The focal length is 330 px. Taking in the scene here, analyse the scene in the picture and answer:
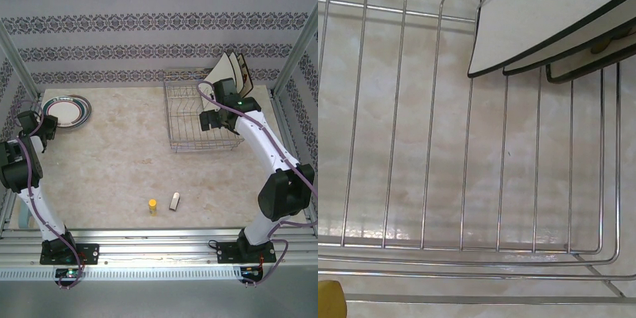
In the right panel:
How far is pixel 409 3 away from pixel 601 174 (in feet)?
0.789

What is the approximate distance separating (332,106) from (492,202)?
0.162 metres

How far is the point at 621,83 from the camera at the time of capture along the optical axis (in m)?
0.319

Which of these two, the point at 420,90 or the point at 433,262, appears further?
the point at 420,90

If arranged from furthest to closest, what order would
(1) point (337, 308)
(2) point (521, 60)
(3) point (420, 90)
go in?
(3) point (420, 90)
(2) point (521, 60)
(1) point (337, 308)

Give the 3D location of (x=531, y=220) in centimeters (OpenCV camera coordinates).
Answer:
(5.0, 5.6, 29.2)

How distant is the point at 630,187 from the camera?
304 mm

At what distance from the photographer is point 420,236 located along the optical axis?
282mm

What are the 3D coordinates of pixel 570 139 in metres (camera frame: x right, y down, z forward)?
(0.089, -0.018, 0.305)

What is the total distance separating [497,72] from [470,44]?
0.119ft

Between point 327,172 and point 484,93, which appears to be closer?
point 327,172

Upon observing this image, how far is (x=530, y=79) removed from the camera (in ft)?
1.021

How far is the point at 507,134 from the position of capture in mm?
302

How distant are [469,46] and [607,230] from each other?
8.48 inches

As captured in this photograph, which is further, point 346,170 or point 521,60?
point 346,170

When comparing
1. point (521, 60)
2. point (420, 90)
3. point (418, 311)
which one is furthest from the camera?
point (420, 90)

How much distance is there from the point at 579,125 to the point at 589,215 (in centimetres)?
8.6

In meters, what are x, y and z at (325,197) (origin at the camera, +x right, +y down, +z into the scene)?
(-0.126, 0.032, 0.282)

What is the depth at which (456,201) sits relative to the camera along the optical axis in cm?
28.9

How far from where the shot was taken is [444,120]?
299 millimetres

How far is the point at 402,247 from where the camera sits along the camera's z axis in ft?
0.914

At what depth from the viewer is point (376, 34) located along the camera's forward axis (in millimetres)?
306

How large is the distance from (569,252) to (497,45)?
0.617ft
